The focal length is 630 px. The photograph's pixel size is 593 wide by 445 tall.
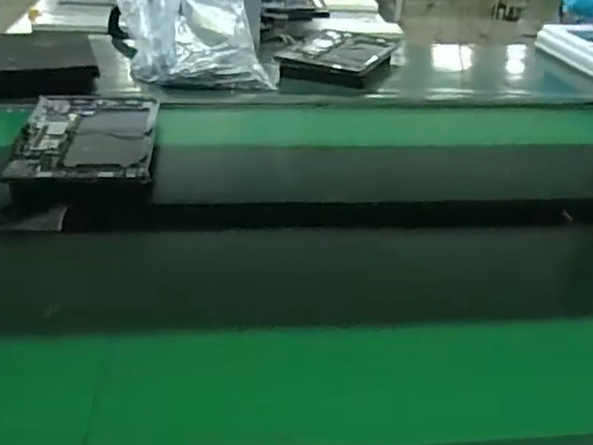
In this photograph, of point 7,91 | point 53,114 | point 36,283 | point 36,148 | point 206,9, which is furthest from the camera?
point 206,9

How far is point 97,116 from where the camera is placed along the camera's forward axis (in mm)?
851

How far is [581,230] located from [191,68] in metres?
0.714

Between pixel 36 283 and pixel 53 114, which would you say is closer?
pixel 36 283

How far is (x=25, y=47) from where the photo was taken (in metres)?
0.999

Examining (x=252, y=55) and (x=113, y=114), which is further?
(x=252, y=55)

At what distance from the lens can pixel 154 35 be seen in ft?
3.352

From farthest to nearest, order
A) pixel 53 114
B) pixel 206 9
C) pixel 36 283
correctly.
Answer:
pixel 206 9 → pixel 53 114 → pixel 36 283

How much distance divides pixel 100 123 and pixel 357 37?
63.3 centimetres

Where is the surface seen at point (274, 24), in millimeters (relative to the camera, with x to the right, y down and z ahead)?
(-49, -434, 1371)

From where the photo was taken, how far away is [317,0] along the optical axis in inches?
56.83

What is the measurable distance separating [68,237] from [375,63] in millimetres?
656

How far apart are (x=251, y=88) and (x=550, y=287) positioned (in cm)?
63.0

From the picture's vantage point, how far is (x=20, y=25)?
1.462 meters

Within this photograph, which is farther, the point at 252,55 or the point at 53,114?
the point at 252,55

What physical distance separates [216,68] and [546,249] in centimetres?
64.9

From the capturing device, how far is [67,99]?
0.888 m

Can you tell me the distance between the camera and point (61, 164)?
72.7cm

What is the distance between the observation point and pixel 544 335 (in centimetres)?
111.0

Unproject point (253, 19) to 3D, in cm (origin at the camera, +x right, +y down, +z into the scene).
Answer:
(-8.8, -41.1, 127.0)

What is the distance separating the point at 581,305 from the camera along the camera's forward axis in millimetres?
1103

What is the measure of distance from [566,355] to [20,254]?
2.919 feet

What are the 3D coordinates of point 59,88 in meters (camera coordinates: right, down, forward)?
(-0.373, -0.212, 0.982)
